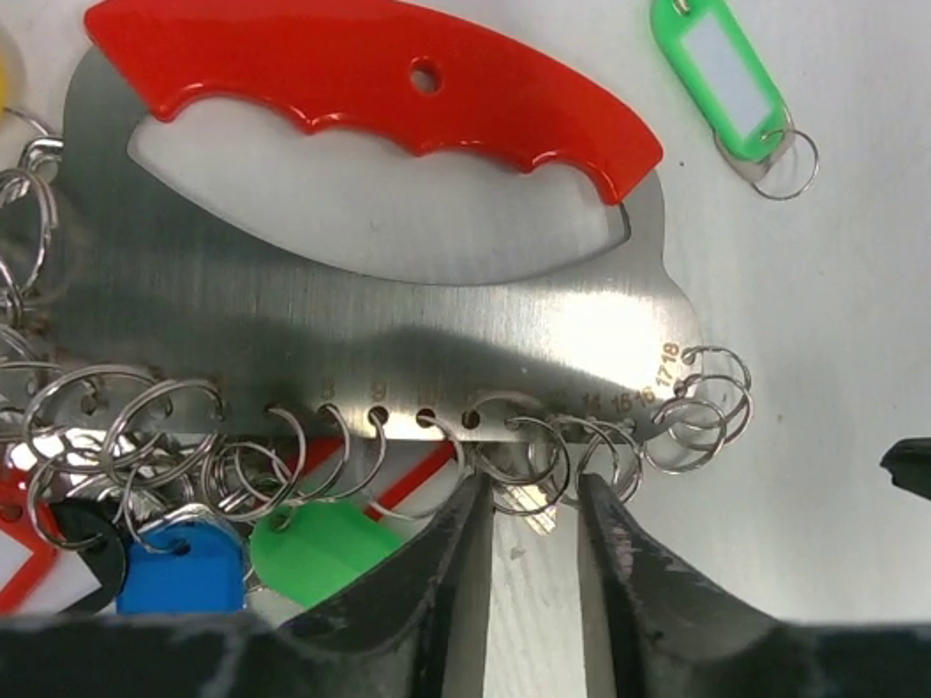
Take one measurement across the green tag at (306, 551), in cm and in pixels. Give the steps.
True size ≈ 2.3 cm
Endpoints: (261, 581), (363, 514)
Size in pixels = √((363 - 261)² + (581 - 514)²) = 122 px
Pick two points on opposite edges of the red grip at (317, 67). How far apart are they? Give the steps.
True size ≈ 11.3 cm
Endpoints: (86, 24), (648, 129)
Size in pixels = √((648 - 86)² + (129 - 24)²) = 572 px
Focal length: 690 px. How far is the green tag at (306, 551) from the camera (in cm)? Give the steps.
Depth = focal length · true size / size in pixels = 690 · 2.3 / 122 = 13.0 cm
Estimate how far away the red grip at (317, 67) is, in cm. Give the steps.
Depth = focal length · true size / size in pixels = 690 · 11.3 / 572 = 13.6 cm
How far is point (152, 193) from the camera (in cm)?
12.5
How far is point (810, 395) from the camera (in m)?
0.197
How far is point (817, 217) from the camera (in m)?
0.191
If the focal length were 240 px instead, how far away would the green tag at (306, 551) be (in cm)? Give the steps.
Depth = focal length · true size / size in pixels = 240 · 2.3 / 122 = 4.5 cm
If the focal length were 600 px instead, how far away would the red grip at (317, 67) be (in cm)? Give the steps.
Depth = focal length · true size / size in pixels = 600 · 11.3 / 572 = 11.9 cm
